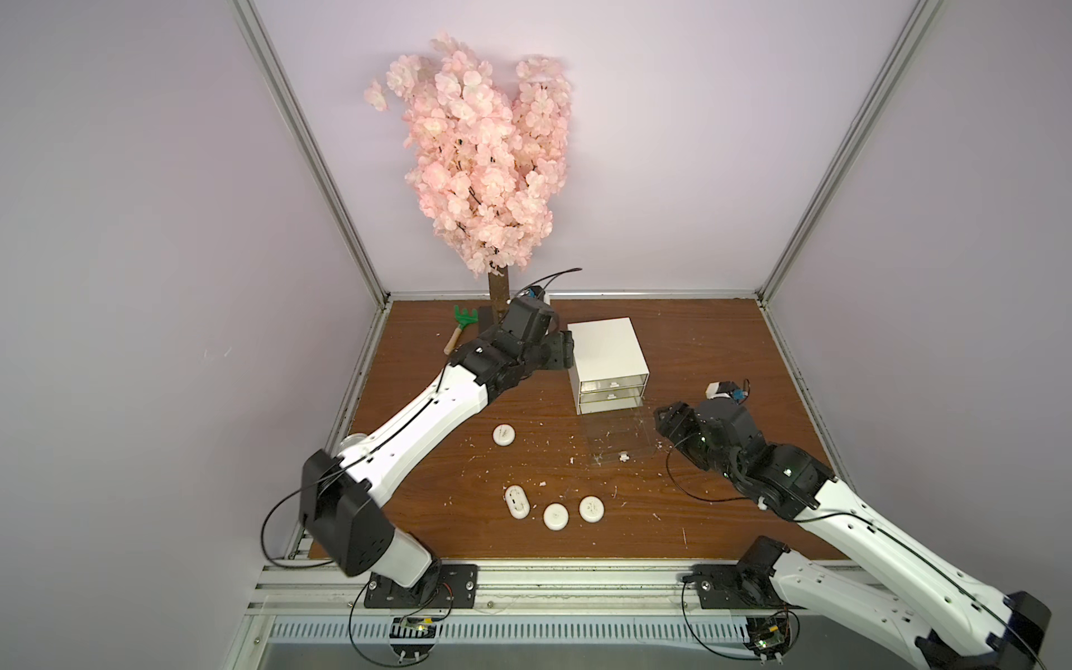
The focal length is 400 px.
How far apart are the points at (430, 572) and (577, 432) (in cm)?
42.3
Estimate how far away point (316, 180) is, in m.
0.942
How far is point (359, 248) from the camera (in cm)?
111.2
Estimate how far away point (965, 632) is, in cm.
39.3
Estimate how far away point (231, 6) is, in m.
0.699
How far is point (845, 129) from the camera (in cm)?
89.0
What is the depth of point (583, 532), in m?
0.810
